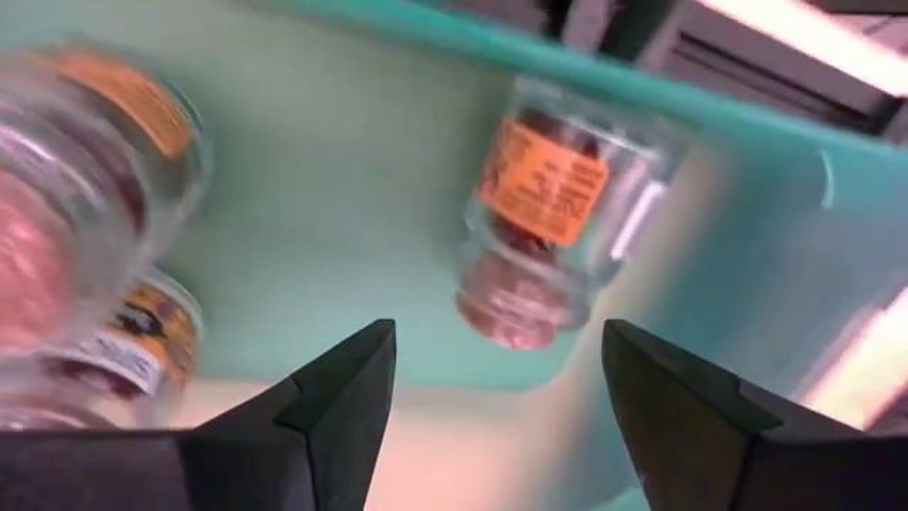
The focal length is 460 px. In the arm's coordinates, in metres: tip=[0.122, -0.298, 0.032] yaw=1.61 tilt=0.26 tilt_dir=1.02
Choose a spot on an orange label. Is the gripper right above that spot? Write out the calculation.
Orange label: pixel (546, 213)
Going straight down, the gripper lands at: (497, 329)
Error right in the picture ≈ 0.009 m
Error up in the picture ≈ 0.030 m
Picture right, in the arm's axes = (cos(yaw), sin(yaw)) = (cos(1.61), sin(1.61)) = (-0.039, 0.999)
Picture up, in the arm's axes = (-sin(yaw), cos(yaw)) = (-0.999, -0.039)
Move = error right · picture right + error up · picture up = 0.009 · (-0.039, 0.999) + 0.030 · (-0.999, -0.039) = (-0.030, 0.008) m
Goal = tip + move = (0.122, -0.298) + (-0.030, 0.008) = (0.092, -0.290) m
Distance to move = √((-0.030)² + 0.008²) = 0.031 m
Lined up (within 0.02 m)? 0.031 ≥ 0.02, so no
